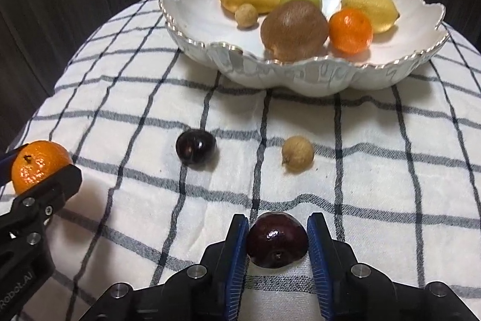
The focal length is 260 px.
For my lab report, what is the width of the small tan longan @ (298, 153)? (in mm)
That'd be about 22 mm.
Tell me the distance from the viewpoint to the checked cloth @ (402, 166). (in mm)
The checked cloth @ (402, 166) sits about 185 mm away.
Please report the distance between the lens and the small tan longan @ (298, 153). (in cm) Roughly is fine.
Close to 17 cm.
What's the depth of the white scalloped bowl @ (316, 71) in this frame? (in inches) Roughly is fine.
6 in from the camera.
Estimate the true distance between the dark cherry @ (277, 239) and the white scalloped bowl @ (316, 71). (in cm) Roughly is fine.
Best guess: 10 cm.
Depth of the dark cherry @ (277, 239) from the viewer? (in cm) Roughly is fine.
About 11 cm.
